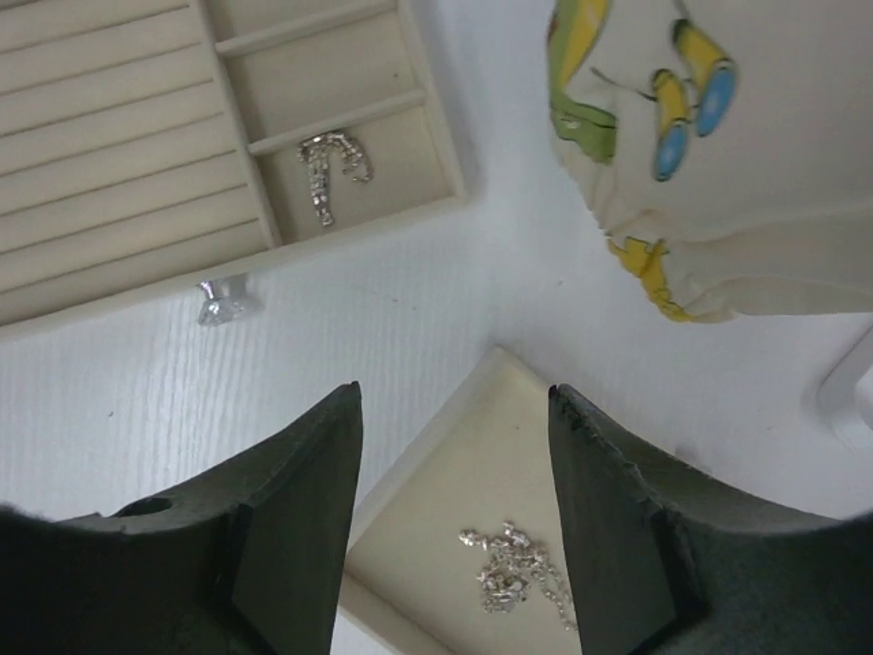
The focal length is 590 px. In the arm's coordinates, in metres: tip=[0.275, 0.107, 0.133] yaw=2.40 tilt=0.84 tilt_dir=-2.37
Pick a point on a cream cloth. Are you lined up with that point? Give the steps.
Cream cloth: pixel (797, 139)
Where the gripper would land, going straight down: (438, 353)
Gap right in the picture ~ 0.051 m
Gap up in the picture ~ 0.049 m
Picture right, in the arm's axes = (cos(yaw), sin(yaw)) = (cos(2.40), sin(2.40)) = (-0.737, 0.675)
Picture up, in the arm's axes = (-sin(yaw), cos(yaw)) = (-0.675, -0.737)
Move = gap right * picture right + gap up * picture up = 0.051 * (-0.737, 0.675) + 0.049 * (-0.675, -0.737) = (-0.071, -0.002) m
Goal = tip + move = (0.275, 0.107) + (-0.071, -0.002) = (0.204, 0.105) m
Distance to move = sqrt((-0.071)**2 + (-0.002)**2) = 0.071 m
Lined up (within 0.02 m)? 0.071 >= 0.02, so no
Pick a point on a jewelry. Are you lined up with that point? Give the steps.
Jewelry: pixel (520, 565)
Where the gripper would land, going straight down: (438, 353)
Gap right in the picture ~ 0.039 m
Gap up in the picture ~ -0.101 m
Picture right, in the arm's axes = (cos(yaw), sin(yaw)) = (cos(2.40), sin(2.40)) = (-0.737, 0.675)
Picture up, in the arm's axes = (-sin(yaw), cos(yaw)) = (-0.675, -0.737)
Move = gap right * picture right + gap up * picture up = 0.039 * (-0.737, 0.675) + (-0.101) * (-0.675, -0.737) = (0.039, 0.101) m
Goal = tip + move = (0.275, 0.107) + (0.039, 0.101) = (0.314, 0.208) m
Distance to move = sqrt(0.039**2 + 0.101**2) = 0.108 m
Lined up (within 0.02 m)? 0.108 >= 0.02, so no
